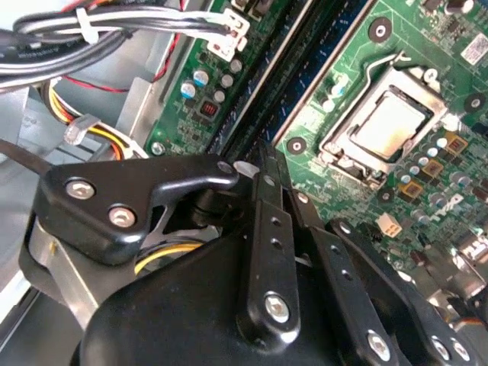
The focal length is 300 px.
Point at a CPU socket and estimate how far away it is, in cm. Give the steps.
Position in the image: (395, 110)
Edge pixels: (342, 171), (422, 81)
Apparent size = √((422 - 342)² + (171 - 81)²) = 120 px
True size ≈ 6.7 cm
Depth = focal length × true size / apparent size = 300 × 6.7 / 120 = 16.8 cm
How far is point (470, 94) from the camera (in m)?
0.173
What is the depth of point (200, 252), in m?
0.080
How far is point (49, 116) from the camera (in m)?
0.157
